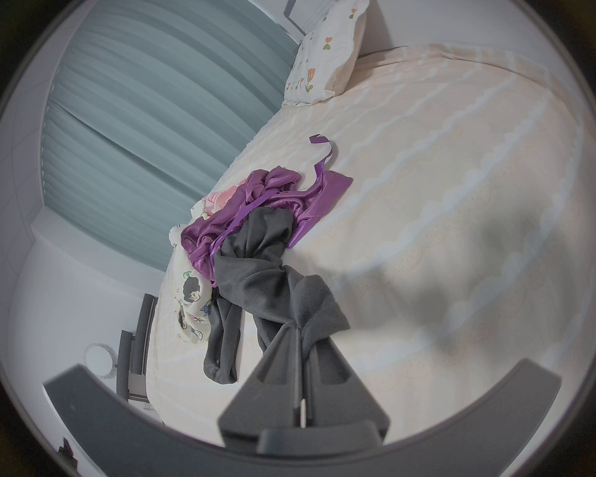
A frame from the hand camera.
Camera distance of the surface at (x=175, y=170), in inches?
48.1 inches.
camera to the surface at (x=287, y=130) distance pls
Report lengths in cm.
46.9 centimetres.
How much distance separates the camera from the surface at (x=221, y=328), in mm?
211 millimetres.
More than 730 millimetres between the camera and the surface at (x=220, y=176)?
Yes.
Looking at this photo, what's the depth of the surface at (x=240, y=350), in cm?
20.0 centimetres.
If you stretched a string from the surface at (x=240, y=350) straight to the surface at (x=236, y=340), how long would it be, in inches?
0.6 inches.
